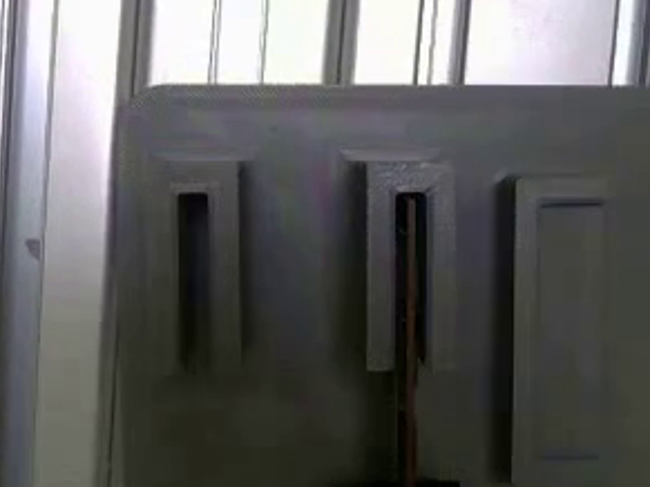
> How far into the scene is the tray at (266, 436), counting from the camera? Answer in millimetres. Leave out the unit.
166
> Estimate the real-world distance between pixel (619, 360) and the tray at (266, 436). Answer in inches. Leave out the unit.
2.7
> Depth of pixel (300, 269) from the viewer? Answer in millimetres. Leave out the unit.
163
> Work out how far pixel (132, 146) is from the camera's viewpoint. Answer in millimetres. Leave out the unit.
163
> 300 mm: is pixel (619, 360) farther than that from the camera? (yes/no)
no
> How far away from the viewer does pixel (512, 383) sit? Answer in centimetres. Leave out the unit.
16.7
